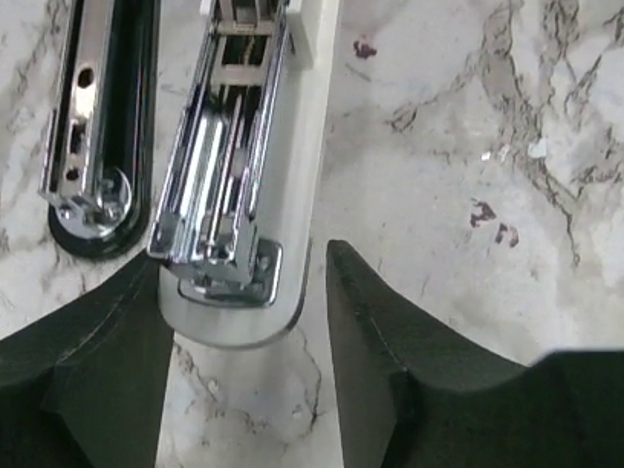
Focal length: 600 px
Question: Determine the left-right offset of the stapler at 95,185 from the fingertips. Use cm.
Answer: Around 5.6 cm left.

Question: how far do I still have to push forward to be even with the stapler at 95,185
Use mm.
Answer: 48 mm ahead.

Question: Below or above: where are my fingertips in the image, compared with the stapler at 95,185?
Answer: The fingertips appear below the stapler at 95,185 in the image.

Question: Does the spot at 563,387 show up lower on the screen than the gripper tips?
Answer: Yes.

